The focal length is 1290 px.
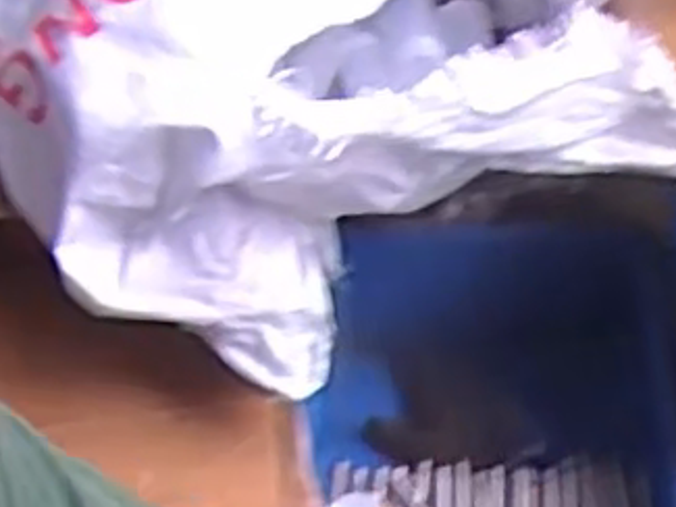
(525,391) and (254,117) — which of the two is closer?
(254,117)

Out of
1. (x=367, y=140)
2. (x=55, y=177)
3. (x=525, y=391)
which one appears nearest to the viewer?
(x=367, y=140)

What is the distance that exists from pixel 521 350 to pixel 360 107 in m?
0.39

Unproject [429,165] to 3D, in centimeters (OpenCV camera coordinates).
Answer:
(6.5, -6.2, 90.8)

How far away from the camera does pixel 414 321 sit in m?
1.15

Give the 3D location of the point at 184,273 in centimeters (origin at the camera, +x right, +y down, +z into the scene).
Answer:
(-11.2, 1.4, 95.4)

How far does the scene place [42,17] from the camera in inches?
39.62

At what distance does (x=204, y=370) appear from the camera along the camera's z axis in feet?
3.46

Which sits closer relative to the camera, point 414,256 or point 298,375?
point 298,375

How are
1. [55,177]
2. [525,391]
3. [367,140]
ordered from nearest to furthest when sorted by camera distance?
[367,140]
[55,177]
[525,391]

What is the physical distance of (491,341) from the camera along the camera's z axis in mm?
1149

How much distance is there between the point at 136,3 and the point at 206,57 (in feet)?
0.26

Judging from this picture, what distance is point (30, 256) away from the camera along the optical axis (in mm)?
1047

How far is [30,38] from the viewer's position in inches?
39.24

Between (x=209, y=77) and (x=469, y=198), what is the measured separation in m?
0.33

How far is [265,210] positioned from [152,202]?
0.09 meters

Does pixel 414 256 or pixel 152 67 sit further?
pixel 414 256

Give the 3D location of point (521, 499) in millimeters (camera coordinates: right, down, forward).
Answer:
(149, 200, 1052)

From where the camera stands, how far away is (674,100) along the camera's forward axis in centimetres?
92.6

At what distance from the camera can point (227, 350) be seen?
971 millimetres

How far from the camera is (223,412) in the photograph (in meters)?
1.06

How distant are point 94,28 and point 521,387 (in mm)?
482

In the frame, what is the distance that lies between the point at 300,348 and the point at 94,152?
0.678ft
